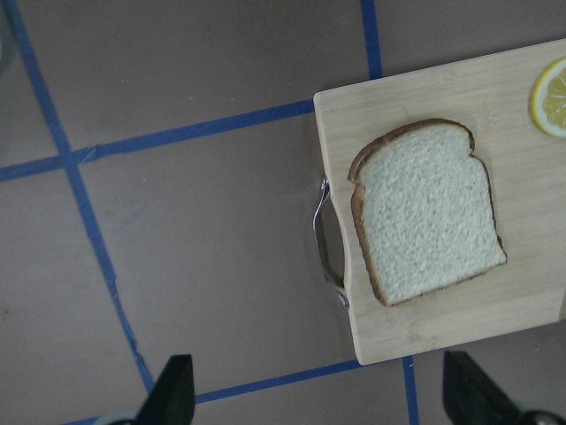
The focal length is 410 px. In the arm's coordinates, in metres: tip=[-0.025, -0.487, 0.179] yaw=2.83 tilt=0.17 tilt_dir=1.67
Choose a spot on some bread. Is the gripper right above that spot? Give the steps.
Bread: pixel (423, 207)
Going straight down, the gripper lands at: (284, 224)
Error right in the image ≈ 0.105 m
Error up in the image ≈ 0.015 m
Image right, in the arm's axes = (cos(yaw), sin(yaw)) = (cos(2.83), sin(2.83)) = (-0.952, 0.307)
Image up, in the arm's axes = (-sin(yaw), cos(yaw)) = (-0.307, -0.952)
Move = error right * image right + error up * image up = 0.105 * (-0.952, 0.307) + 0.015 * (-0.307, -0.952) = (-0.105, 0.018) m
New position = tip + move = (-0.025, -0.487) + (-0.105, 0.018) = (-0.130, -0.469) m
Distance to move = sqrt((-0.105)^2 + 0.018^2) = 0.107 m
Lined up (within 0.02 m)? 0.107 >= 0.02, so no
